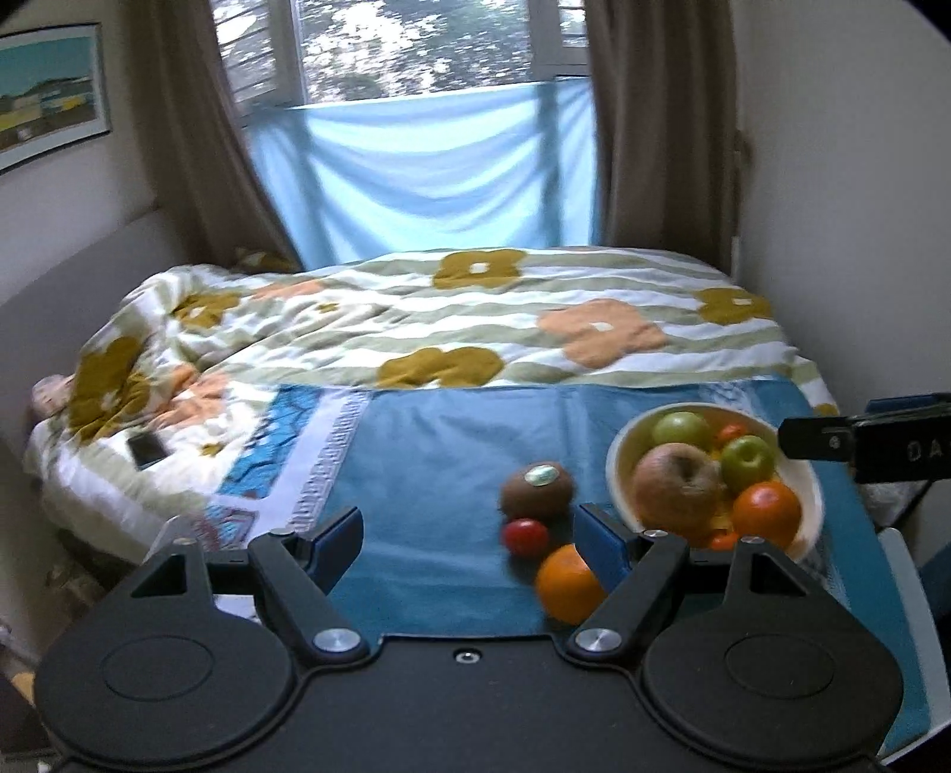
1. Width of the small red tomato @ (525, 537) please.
3.7 centimetres wide.
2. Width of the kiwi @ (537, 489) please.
6.0 centimetres wide.
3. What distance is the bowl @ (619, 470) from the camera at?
The depth is 35.5 centimetres.
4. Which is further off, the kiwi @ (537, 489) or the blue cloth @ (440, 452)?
The blue cloth sits farther back.
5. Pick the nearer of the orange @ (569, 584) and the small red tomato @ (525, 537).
It's the orange.
